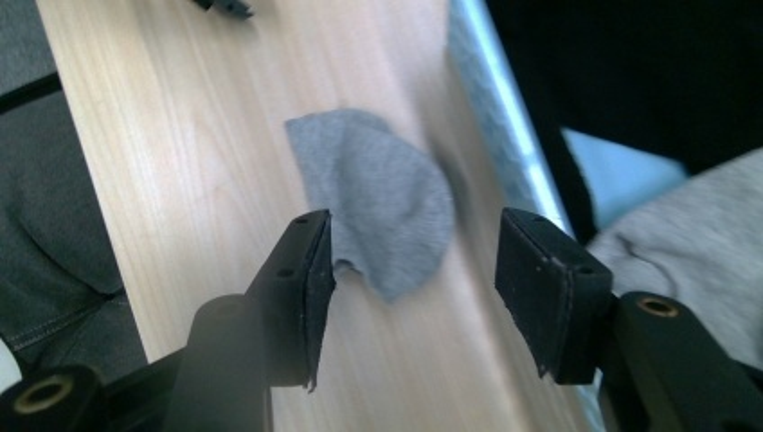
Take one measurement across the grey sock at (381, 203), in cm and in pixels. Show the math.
Physical size: about 9.0 cm
Edges: (351, 110), (410, 289)
Size in pixels = sqrt((410 - 351)^2 + (289 - 110)^2) = 188 px
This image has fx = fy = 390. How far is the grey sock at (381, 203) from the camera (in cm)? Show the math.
Distance from the camera = focal length * physical size / size in pixels = 390 * 9.0 / 188 = 18.7 cm
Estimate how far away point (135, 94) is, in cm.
22.1
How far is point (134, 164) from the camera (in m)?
0.22
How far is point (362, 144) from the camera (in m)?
0.18
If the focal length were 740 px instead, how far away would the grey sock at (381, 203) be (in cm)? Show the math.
Distance from the camera = focal length * physical size / size in pixels = 740 * 9.0 / 188 = 35.4 cm
